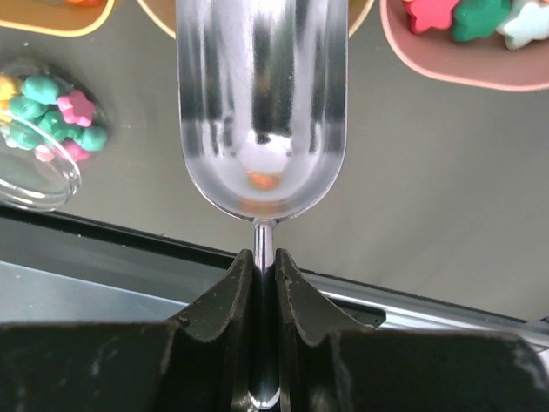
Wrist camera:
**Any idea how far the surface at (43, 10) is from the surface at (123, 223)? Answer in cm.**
23.2

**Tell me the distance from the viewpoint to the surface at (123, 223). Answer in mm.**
362

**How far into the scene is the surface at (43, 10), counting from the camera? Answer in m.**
0.166

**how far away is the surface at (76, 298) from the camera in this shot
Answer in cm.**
54.0

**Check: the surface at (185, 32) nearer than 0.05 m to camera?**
no

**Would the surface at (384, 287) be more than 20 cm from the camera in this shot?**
yes

